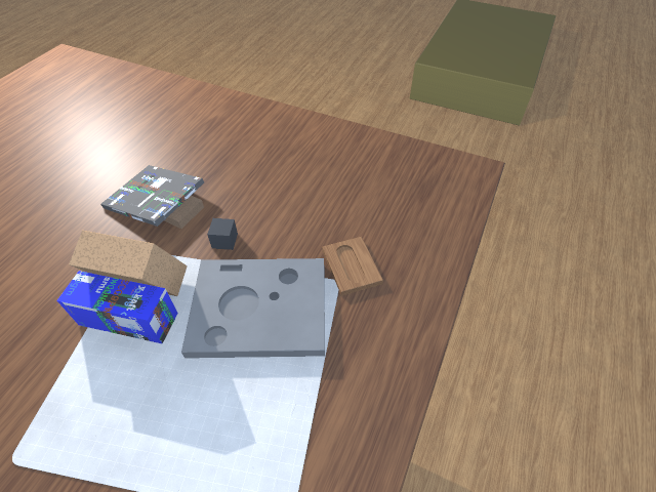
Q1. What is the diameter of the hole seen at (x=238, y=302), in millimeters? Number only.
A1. 46

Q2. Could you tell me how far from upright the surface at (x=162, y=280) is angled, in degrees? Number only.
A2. 0

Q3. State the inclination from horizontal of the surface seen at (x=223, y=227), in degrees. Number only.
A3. 0

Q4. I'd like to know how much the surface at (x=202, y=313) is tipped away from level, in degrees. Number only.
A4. 0

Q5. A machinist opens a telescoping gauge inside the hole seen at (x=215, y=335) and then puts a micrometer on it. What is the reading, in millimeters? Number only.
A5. 25

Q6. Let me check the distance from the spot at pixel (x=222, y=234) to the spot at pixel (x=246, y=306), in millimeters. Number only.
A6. 105

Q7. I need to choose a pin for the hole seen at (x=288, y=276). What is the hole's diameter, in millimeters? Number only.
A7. 24

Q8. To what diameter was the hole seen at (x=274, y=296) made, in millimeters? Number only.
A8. 12

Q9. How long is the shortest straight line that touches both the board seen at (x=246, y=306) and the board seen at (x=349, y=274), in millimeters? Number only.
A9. 5

